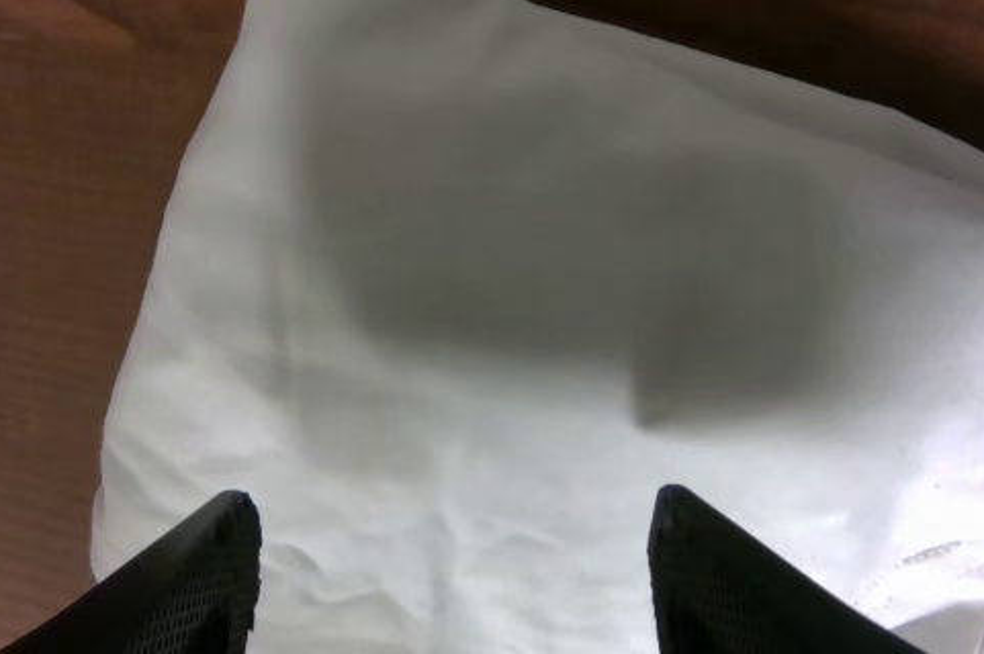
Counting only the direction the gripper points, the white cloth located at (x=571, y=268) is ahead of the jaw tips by 5.5 cm.
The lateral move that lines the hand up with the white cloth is 2.8 cm to the right.
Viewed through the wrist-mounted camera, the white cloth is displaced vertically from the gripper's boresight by 1.5 cm up.
